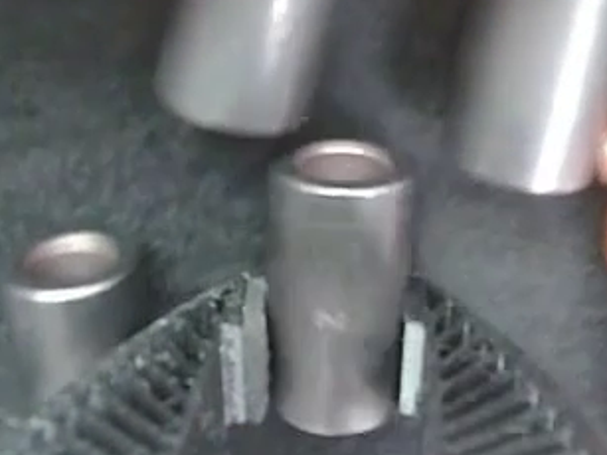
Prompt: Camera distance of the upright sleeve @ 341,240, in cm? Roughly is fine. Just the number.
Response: 11

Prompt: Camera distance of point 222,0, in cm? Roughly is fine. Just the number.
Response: 10

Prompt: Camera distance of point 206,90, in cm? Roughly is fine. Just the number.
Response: 10

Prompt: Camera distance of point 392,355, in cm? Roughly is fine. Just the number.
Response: 12

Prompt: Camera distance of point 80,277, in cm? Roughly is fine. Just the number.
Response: 13

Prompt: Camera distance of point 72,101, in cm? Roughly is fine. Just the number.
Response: 13

